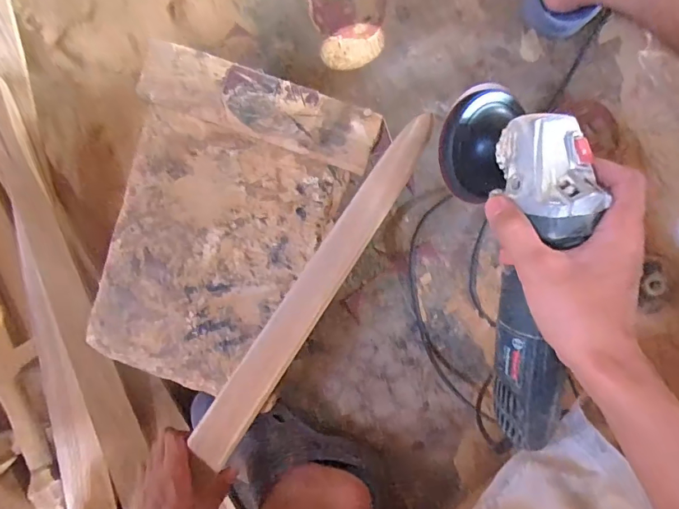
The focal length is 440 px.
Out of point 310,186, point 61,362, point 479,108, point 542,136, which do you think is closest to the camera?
point 542,136

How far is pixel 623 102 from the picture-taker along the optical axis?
0.570 m

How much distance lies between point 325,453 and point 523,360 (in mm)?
354

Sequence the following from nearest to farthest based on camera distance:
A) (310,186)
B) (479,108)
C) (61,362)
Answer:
(479,108)
(310,186)
(61,362)

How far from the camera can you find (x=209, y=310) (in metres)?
0.455

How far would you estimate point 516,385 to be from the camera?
0.362 meters

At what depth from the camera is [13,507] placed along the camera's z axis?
1.948 ft

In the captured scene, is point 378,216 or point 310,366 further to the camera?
point 310,366

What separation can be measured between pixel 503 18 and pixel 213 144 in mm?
416

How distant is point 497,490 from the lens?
42.1 centimetres

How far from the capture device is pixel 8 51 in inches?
20.16

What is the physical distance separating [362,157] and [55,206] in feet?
1.273

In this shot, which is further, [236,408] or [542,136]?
[236,408]

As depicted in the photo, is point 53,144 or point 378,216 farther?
point 53,144

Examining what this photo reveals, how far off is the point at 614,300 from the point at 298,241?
0.273 meters

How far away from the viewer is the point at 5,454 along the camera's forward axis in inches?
23.64

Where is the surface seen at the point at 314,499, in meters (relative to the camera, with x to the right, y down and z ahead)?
(-0.030, 0.284, 0.513)

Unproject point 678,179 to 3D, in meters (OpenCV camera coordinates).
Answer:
(0.428, -0.095, 0.560)

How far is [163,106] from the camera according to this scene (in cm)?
42.8

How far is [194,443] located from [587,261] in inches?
16.11

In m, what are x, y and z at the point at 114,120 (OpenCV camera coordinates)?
(-0.304, -0.181, 0.597)

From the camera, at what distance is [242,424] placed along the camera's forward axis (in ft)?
1.494

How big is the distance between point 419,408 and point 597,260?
15.65 inches
